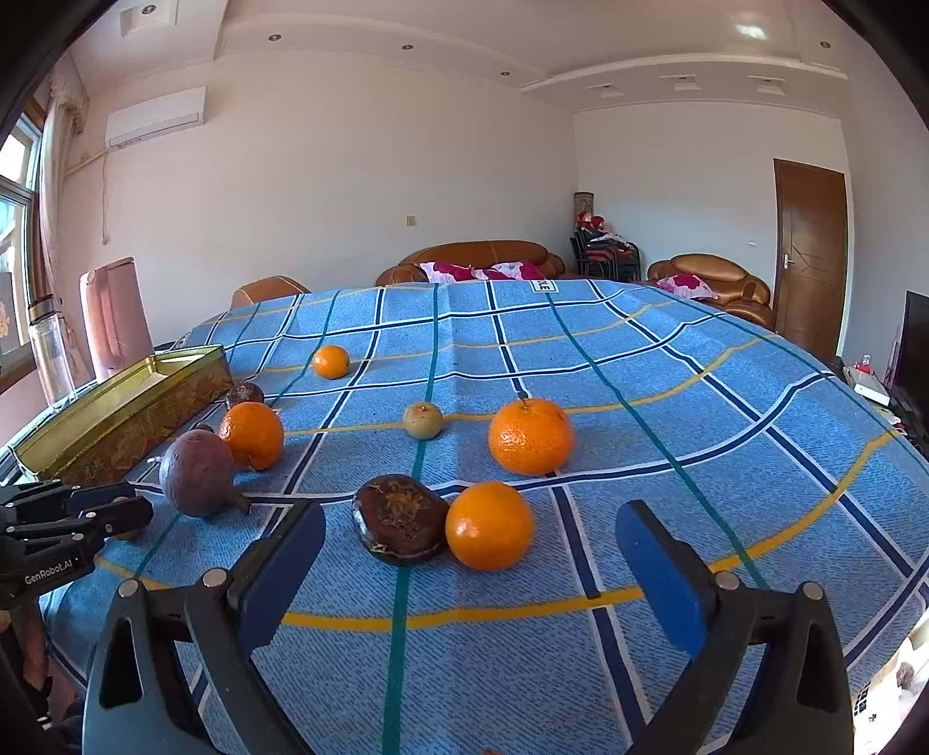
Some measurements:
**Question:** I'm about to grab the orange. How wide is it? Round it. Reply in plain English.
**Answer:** About 0.04 m, judging by the image.

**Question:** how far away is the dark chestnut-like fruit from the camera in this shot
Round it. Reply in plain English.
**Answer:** I'd say 0.14 m.

